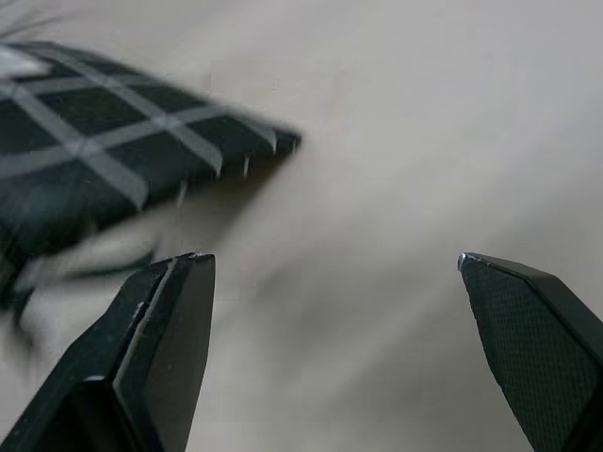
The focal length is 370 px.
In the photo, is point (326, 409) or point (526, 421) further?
point (326, 409)

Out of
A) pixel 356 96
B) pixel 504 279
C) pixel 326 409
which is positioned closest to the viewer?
pixel 504 279

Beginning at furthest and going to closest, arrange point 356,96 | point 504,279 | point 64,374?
point 356,96 > point 504,279 > point 64,374

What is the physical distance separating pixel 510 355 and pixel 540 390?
10 millimetres

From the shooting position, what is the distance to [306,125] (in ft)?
0.594

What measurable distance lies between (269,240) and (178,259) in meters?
0.078

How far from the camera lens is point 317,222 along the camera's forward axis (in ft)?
0.517

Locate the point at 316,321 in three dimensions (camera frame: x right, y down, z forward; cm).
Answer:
(0.7, 3.5, 13.8)

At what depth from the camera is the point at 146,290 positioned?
0.228ft

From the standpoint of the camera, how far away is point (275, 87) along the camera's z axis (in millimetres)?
196

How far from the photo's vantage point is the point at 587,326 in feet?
0.206

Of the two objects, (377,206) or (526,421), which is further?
(377,206)

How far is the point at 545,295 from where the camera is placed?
0.228 feet

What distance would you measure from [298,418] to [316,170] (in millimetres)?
101

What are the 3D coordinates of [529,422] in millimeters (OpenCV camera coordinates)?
(45, 38, 71)

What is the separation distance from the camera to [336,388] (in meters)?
0.124

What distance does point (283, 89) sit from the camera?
194 millimetres

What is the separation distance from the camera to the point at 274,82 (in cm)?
19.8

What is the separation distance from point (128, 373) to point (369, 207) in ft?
0.387

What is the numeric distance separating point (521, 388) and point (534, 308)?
0.057 ft

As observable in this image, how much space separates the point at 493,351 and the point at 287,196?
10.4 centimetres

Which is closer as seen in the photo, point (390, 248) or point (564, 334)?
point (564, 334)

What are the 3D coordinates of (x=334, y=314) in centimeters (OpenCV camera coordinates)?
(1.4, 3.2, 13.8)
